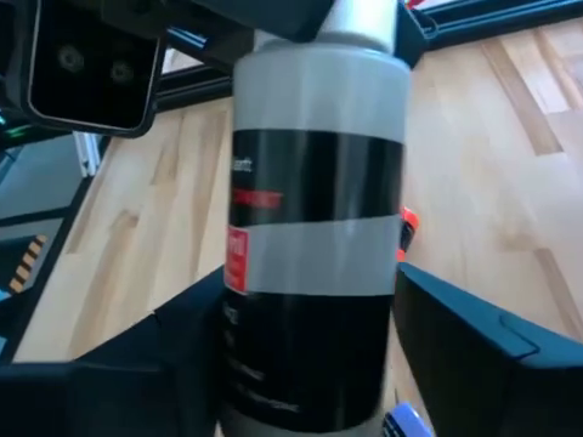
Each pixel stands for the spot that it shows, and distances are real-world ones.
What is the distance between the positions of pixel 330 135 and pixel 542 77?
45.9 centimetres

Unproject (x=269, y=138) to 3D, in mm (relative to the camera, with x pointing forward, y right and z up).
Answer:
(72, -4, 14)

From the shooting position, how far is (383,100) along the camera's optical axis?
0.238 ft

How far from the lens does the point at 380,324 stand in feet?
0.26

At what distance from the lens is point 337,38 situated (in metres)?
0.07

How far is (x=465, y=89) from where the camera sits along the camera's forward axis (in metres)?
0.44

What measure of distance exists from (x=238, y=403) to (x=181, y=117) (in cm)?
54.1

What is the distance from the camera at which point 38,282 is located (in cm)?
44.1

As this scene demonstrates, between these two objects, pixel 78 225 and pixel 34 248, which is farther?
pixel 34 248

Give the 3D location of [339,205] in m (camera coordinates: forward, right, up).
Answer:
(0.071, 0.009, 0.002)

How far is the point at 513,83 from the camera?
1.404ft

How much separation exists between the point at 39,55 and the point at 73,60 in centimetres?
1.1

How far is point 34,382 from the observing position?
3.4 centimetres

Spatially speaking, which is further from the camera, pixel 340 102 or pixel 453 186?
pixel 453 186

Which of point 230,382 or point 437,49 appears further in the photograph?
point 437,49

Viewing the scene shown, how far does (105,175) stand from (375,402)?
0.53 m

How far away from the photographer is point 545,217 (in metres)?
0.33

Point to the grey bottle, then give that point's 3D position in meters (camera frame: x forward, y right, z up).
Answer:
(317, 219), at (0.071, 0.005, 0.000)
